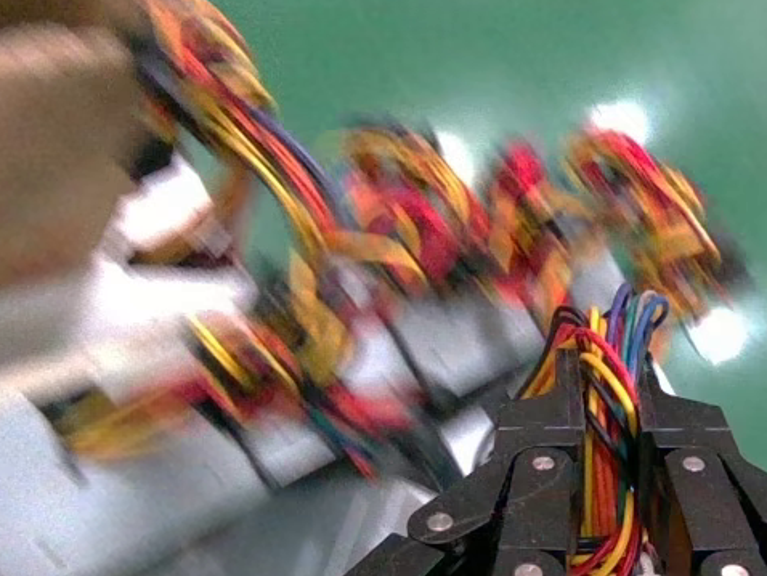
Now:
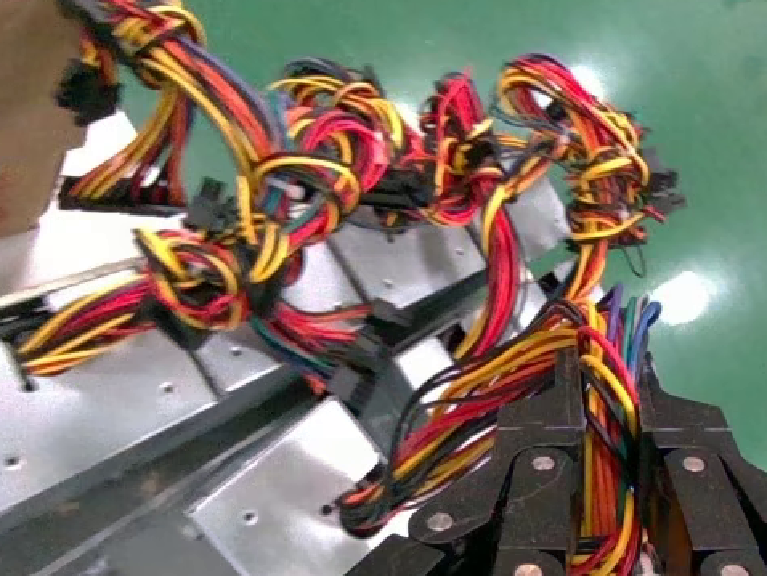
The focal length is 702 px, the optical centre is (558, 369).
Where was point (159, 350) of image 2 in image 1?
[207, 433]
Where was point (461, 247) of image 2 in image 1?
[518, 322]
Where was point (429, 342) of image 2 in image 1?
[480, 422]
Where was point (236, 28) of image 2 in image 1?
[295, 60]
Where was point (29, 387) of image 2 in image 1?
[73, 474]
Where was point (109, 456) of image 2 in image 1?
[150, 548]
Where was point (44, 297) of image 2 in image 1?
[94, 378]
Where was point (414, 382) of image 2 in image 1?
[464, 465]
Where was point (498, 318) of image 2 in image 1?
hidden
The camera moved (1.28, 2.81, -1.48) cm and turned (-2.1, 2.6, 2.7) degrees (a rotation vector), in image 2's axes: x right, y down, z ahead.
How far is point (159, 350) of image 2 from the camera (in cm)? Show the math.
In image 1: (207, 433)
Lens distortion: small
Without the rotation = (207, 433) rotated by (2.1, -2.6, -2.7) degrees = (170, 426)
Parallax in y = 426 − 350 = 76 px
Pixels from centre = 426 − 369 = 57 px
Depth = (focal length × move down − pixels from centre × move ahead) ÷ parallax = (702 × 2.81 − 57 × (-1.48)) ÷ 76 = (1972.62 − (-84.36)) ÷ 76 = 2056.98 ÷ 76 = 27.1 cm
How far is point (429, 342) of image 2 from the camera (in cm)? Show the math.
In image 1: (480, 422)
Lens distortion: small
Without the rotation = (480, 422) rotated by (2.1, -2.6, -2.7) degrees = (450, 401)
Parallax in y = 401 − 342 = 59 px
Pixels from centre = 401 − 369 = 32 px
Depth = (focal length × move down − pixels from centre × move ahead) ÷ parallax = (702 × 2.81 − 32 × (-1.48)) ÷ 59 = (1972.62 − (-47.36)) ÷ 59 = 2019.98 ÷ 59 = 34.2 cm
